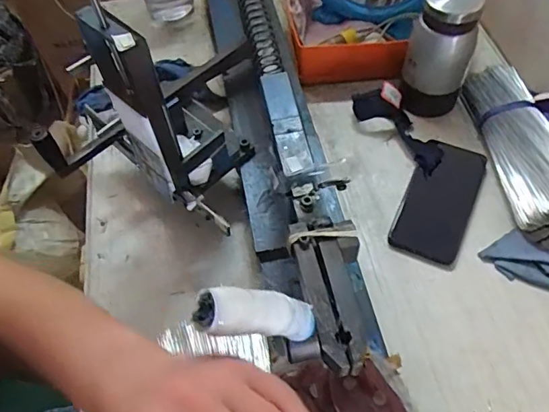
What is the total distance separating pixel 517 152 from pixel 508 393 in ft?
0.905

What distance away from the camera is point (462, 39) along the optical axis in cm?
56.4

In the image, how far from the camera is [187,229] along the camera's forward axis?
0.574 meters

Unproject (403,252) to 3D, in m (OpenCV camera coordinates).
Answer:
(0.146, 0.053, 0.546)

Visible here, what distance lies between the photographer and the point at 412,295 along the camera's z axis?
523 millimetres

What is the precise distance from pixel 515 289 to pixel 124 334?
413mm

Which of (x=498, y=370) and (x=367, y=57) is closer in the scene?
(x=498, y=370)

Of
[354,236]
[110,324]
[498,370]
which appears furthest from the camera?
[498,370]

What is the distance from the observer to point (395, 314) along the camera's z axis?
50.6 cm

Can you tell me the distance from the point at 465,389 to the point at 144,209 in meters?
0.408

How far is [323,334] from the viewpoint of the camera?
0.331 metres

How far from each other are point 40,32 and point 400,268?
1.017 meters

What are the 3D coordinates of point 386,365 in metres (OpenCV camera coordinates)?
(0.097, 0.138, 0.415)

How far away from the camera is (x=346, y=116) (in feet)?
2.195

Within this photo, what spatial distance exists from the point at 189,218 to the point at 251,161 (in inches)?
4.10

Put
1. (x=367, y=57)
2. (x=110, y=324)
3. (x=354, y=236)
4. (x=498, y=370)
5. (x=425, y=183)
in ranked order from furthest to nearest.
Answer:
(x=367, y=57), (x=425, y=183), (x=498, y=370), (x=354, y=236), (x=110, y=324)

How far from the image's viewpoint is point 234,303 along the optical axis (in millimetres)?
256

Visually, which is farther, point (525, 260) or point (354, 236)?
point (525, 260)

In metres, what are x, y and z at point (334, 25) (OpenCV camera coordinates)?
(0.095, -0.287, 0.765)

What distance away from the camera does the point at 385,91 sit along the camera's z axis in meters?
0.616

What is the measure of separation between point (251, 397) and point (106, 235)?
0.399 meters

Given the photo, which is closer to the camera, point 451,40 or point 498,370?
point 498,370

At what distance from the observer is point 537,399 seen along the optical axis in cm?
45.9
